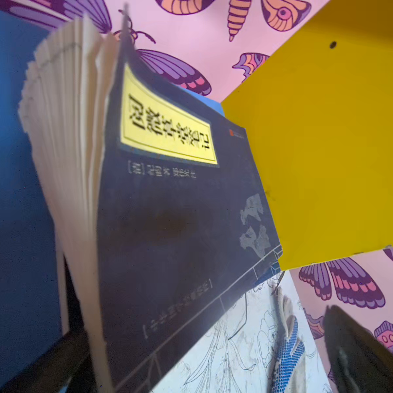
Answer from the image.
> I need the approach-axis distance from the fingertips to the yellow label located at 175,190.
I'd say 2.0 in.
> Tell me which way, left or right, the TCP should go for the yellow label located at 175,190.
Should be left.
